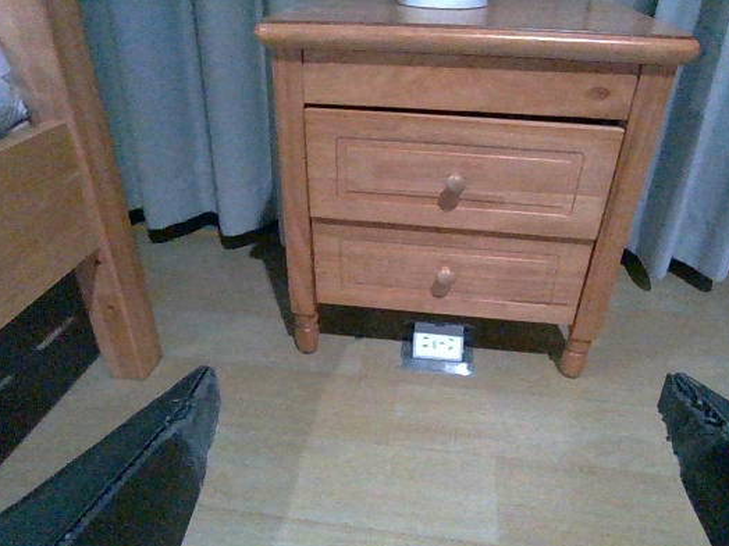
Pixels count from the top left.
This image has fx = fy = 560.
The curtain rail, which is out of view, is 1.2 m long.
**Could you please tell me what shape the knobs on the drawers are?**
Round

**How far do you reckon the surface at (507,293) is from the floor located at (401,489), in m? Roughly is fine.**
0.29

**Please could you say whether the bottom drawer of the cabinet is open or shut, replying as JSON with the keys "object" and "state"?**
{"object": "bottom drawer", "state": "shut"}

**Check whether the floor located at (401,489) lies at a greater depth than the surface at (497,356). Reply YES or NO.**
NO

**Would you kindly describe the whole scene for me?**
A wooden bedside cabinet with two drawers stands on a pale wooden floor in front of blue-grey curtains. Part of a wooden bed frame is visible on the left, and a socket panel is set in the floor near the front of the cabinet. Two dark gripper fingers reach in from the lower left and right edges.

**Guess how far the surface at (213,184) is from the lens. Report lengths in m. Roughly is fine.**
1.13

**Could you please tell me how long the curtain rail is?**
The curtain rail is 1.2 m long.

**Find how much deeper the surface at (683,153) is than the surface at (507,293) in this image. Report lengths in m. Roughly is fine.**
0.15

